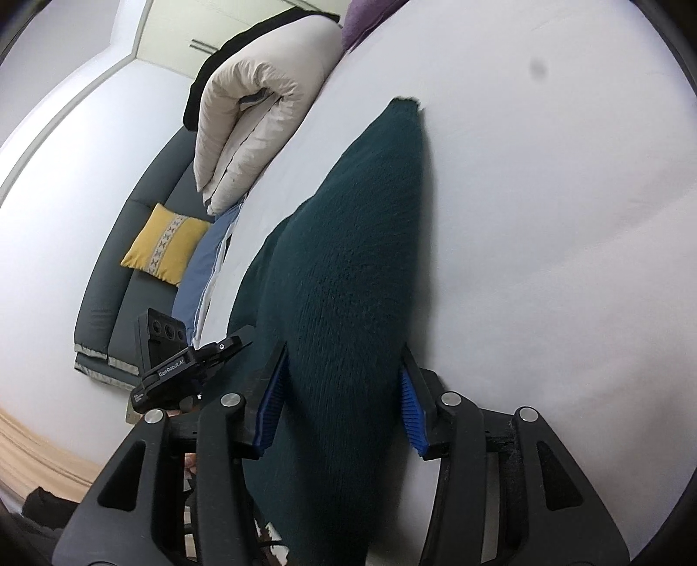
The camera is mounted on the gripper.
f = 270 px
**Question:** Between pixel <487, 279> and pixel <390, 166>, what's closest to the camera?
**Answer:** Pixel <487, 279>

**Question:** Does the camera see pixel <137, 114> from a shorter distance than pixel <397, 256>?
**Answer:** No

**Question:** how far between pixel <390, 166> and pixel <397, 256>
Write numbers in words.
**Answer:** Six centimetres

**Question:** Figure out the depth difference between pixel <113, 245> and the closer pixel <460, 164>
Write numbers in words.
**Answer:** One hundred fourteen centimetres

**Question:** Less than 200 centimetres from the camera: is that where pixel <157, 292> is?
**Answer:** Yes

